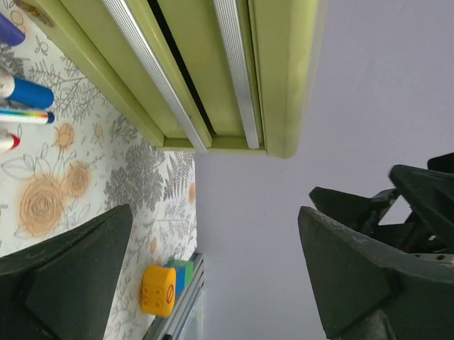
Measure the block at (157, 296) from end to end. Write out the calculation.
Physical span ≈ 6.3 cm
Opposite edges: (156, 315), (160, 266)
Span in the image = √((160 - 156)² + (315 - 266)²) = 49 px
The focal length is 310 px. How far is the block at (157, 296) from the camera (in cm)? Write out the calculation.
Depth = focal length · physical span / span in the image = 310 · 6.3 / 49 = 39.9 cm
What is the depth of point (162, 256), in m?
0.448
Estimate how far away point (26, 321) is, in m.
0.069
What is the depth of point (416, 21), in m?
0.477
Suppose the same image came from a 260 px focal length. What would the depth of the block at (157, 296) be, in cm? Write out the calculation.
Depth = focal length · physical span / span in the image = 260 · 6.3 / 49 = 33.4 cm
